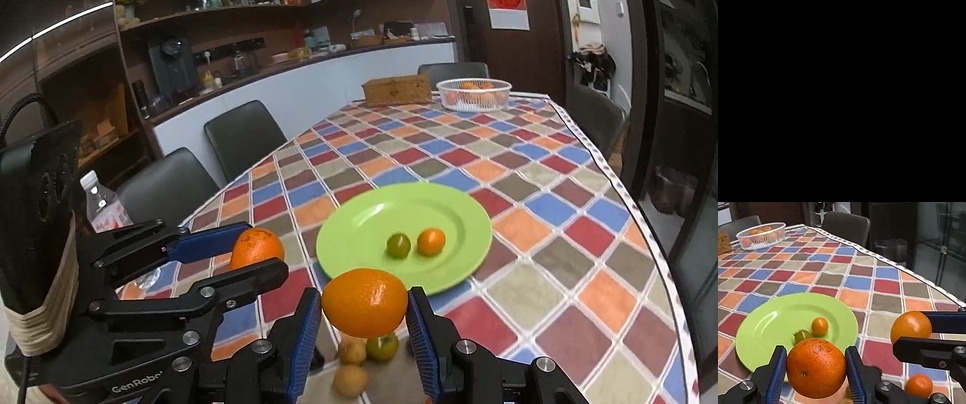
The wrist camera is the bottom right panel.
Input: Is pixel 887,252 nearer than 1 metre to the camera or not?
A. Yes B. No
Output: B
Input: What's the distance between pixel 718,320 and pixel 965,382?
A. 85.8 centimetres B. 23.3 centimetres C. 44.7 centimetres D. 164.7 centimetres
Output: C
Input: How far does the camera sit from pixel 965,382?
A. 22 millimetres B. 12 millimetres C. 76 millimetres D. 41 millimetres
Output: C
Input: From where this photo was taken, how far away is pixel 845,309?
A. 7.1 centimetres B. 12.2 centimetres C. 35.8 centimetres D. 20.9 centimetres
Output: C
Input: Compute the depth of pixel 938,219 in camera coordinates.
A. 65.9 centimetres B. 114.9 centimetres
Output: B
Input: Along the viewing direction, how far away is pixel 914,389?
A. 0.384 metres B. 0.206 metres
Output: B
